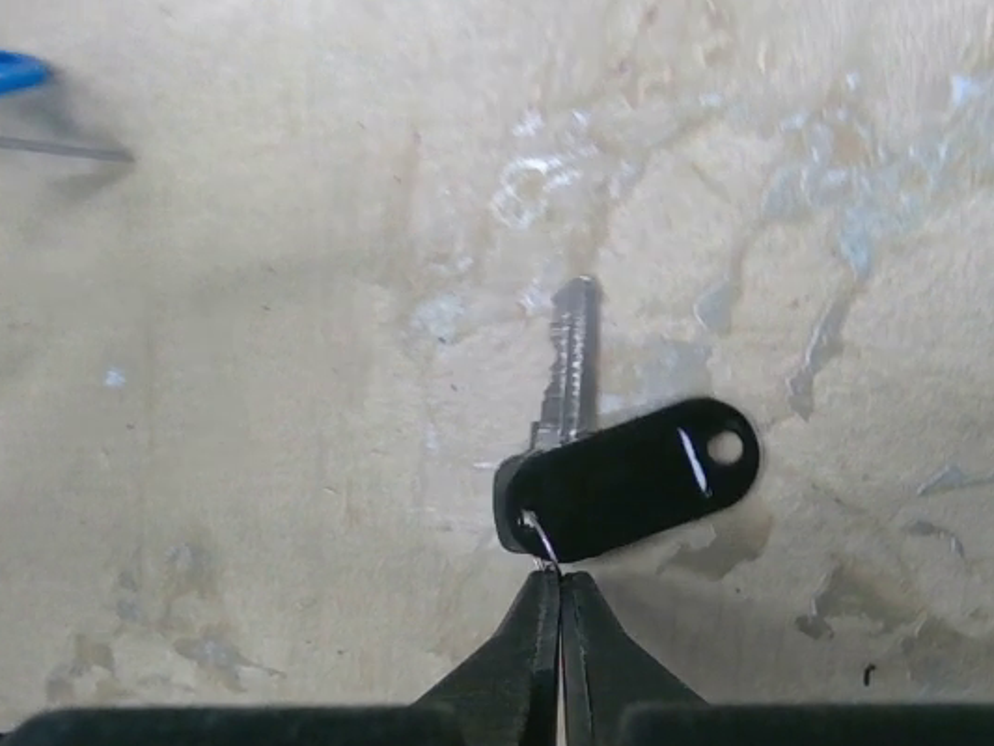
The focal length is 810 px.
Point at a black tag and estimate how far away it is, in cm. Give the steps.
Position in the image: (659, 470)
Edge pixels: (496, 527), (756, 439)
Span in the image = √((756 - 496)² + (527 - 439)²) = 274 px
Physical span ≈ 5.4 cm
Distance from the camera = focal length · physical span / span in the image = 810 · 5.4 / 274 = 16.0 cm
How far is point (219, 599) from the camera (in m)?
0.190
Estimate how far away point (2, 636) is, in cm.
21.2
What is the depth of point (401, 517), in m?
0.172
